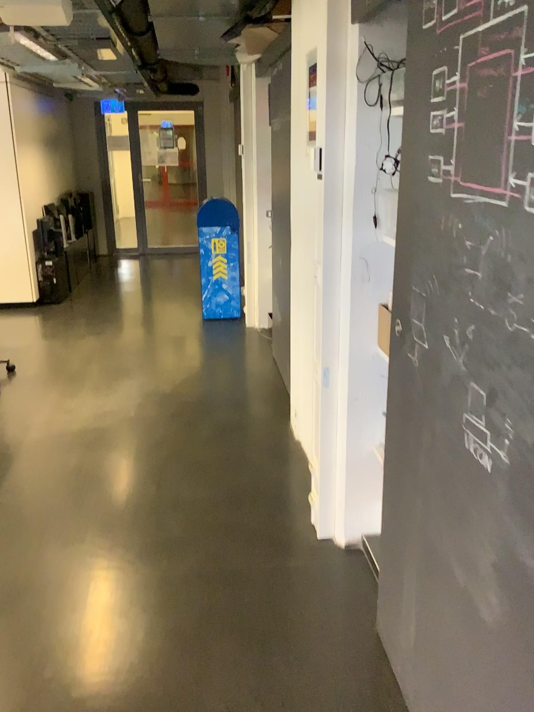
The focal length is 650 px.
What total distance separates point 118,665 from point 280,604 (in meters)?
0.58

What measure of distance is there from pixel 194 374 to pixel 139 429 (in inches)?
35.0

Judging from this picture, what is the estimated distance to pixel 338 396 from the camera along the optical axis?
244 centimetres

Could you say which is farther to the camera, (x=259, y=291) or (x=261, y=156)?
(x=259, y=291)

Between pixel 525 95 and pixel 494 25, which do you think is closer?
pixel 525 95

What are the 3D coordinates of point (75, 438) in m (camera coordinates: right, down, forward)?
(-1.04, 0.45, 3.55)

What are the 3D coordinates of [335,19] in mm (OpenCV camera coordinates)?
(221, -1083, 2083)

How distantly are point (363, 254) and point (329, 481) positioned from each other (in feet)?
3.00

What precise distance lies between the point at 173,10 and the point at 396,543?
3.10 m

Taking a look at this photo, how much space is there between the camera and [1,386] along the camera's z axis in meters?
4.24

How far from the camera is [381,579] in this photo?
215 centimetres

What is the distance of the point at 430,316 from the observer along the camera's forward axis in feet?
5.05

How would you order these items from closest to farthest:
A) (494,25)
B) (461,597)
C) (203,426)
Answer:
(494,25) < (461,597) < (203,426)

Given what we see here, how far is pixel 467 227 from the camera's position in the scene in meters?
1.30

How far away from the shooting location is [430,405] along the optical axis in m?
1.56

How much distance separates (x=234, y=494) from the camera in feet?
9.88

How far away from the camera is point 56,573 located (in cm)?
245

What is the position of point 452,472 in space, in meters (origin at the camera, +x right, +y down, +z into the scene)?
(0.40, 0.25, 1.43)

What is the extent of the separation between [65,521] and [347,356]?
4.62 feet

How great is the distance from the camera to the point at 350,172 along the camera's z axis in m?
2.19

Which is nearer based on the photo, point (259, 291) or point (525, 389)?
point (525, 389)

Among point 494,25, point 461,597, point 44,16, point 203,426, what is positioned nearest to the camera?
point 494,25

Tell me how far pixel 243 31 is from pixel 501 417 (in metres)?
3.39
